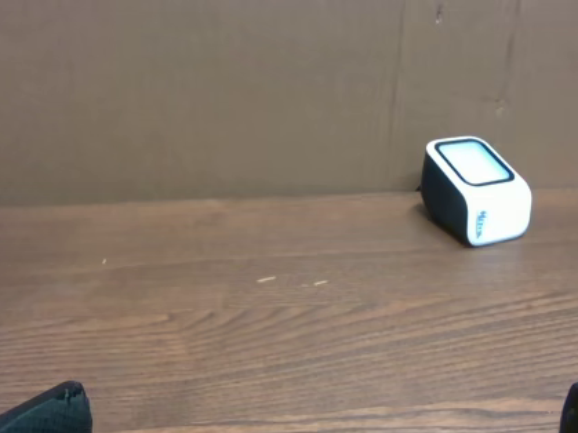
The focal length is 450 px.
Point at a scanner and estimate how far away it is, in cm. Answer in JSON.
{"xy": [475, 192], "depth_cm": 48.3}
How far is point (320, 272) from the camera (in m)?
0.461
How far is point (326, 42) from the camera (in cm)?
55.0
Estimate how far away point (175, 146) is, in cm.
59.8
